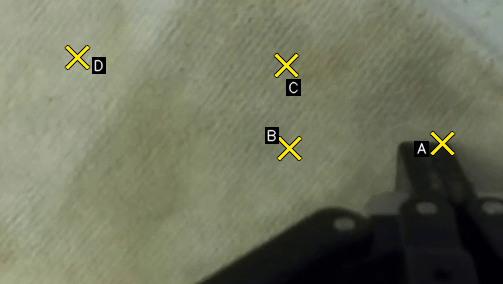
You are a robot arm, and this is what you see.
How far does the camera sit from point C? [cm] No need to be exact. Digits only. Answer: 17
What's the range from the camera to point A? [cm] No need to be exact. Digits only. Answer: 16
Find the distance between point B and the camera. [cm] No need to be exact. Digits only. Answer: 17
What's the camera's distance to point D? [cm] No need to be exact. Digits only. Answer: 17
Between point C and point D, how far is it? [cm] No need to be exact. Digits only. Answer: 6
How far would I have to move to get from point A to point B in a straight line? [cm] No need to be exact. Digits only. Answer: 4
